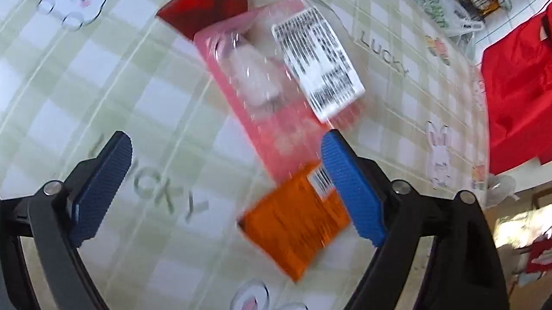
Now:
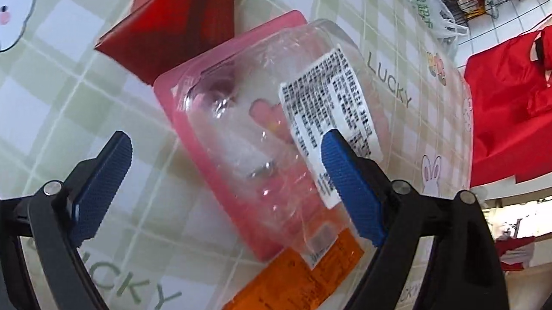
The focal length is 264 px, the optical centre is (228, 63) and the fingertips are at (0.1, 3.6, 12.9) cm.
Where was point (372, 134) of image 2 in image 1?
[349, 69]
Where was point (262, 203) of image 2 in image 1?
[274, 127]
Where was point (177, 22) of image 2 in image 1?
[209, 1]
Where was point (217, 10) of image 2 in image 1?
out of view
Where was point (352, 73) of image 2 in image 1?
[327, 24]
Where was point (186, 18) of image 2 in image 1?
out of view
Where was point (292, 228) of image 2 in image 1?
[301, 154]
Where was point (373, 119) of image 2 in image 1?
[349, 58]
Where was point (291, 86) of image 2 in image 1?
[280, 27]
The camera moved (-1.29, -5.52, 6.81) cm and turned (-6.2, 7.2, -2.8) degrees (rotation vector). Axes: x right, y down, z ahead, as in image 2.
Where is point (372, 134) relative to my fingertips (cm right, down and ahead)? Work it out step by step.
Same point in image 1: (349, 69)
Lens distortion: too large to triangulate
Depth by eye ~ 13.5 cm
Right of the camera ~ 8.5 cm
Down from the camera ~ 4.2 cm
Offset = (right, down, depth) - fingertips = (8.5, 4.2, 13.5) - (0.1, 3.6, 12.9) = (8.4, 0.6, 0.6) cm
Would the fingertips close on that exact spot? no
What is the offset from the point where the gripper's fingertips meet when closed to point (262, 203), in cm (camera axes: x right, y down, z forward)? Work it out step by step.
Same point in image 1: (274, 127)
Lens distortion: too large to triangulate
Depth by eye ~ 14.0 cm
Right of the camera ~ 2.0 cm
Down from the camera ~ 8.3 cm
Offset = (right, down, depth) - fingertips = (2.0, 8.3, 14.0) - (0.1, 3.6, 12.9) = (1.9, 4.7, 1.1) cm
Would the fingertips close on that exact spot? no
